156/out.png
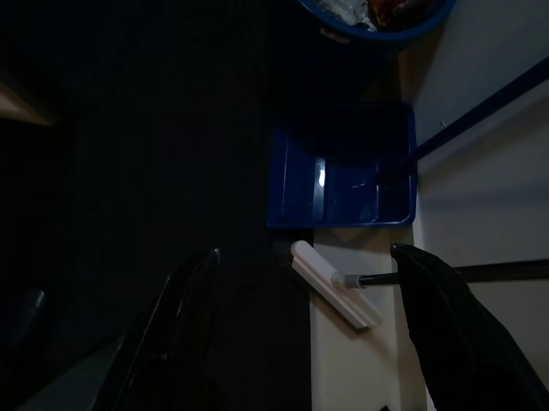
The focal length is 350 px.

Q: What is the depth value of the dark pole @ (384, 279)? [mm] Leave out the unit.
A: 529
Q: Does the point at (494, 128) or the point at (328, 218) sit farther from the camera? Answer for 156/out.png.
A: point at (328, 218)
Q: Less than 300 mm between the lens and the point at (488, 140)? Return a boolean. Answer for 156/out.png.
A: false
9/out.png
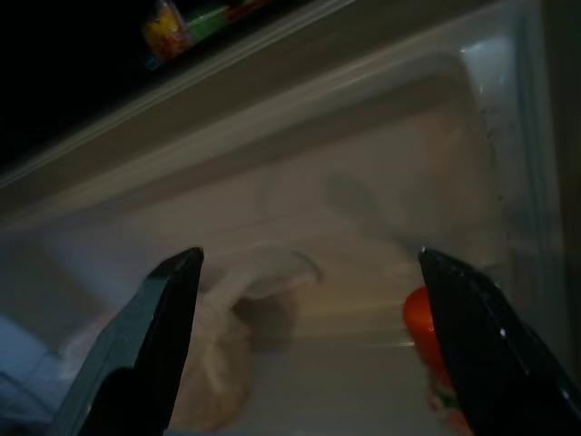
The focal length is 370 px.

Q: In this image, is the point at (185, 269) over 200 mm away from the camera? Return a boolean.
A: false
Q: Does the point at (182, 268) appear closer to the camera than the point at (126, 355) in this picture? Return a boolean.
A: false
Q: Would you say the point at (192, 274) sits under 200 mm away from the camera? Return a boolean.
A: true
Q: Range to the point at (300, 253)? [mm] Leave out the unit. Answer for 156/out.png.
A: 686
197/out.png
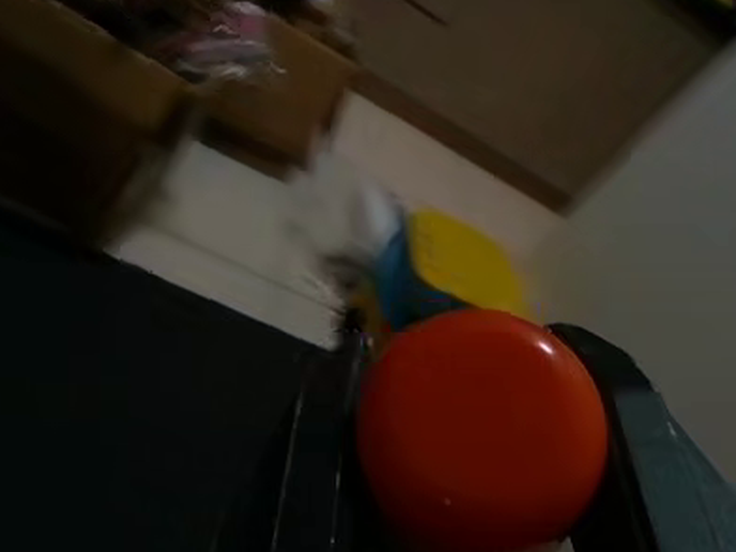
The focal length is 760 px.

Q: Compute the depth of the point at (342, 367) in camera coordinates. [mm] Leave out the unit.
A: 89
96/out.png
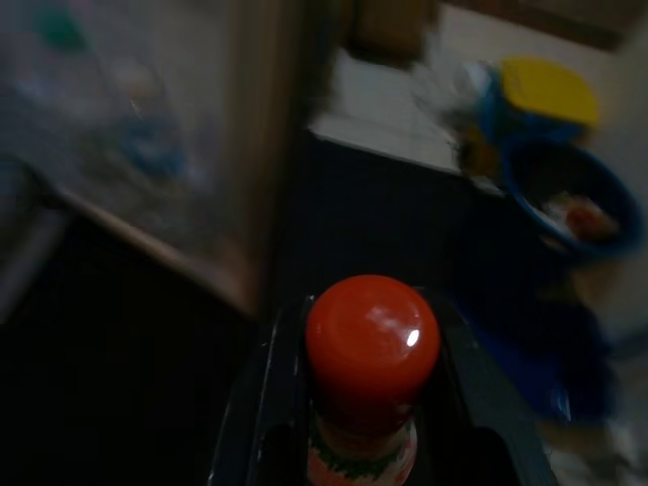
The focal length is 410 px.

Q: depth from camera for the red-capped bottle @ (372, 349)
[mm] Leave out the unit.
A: 69
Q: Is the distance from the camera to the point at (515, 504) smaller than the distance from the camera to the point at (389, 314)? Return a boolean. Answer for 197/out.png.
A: true
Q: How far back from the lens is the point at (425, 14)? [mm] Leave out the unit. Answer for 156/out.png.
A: 593
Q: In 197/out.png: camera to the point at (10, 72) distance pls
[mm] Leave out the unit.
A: 955
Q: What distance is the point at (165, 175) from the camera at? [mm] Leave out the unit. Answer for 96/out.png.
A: 406
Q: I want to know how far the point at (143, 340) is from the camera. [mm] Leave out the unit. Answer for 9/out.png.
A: 70
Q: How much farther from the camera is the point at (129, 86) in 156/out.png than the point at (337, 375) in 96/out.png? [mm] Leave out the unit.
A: 760
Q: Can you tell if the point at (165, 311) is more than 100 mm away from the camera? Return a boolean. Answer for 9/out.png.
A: false
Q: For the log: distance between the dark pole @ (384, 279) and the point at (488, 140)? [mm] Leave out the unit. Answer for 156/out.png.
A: 252
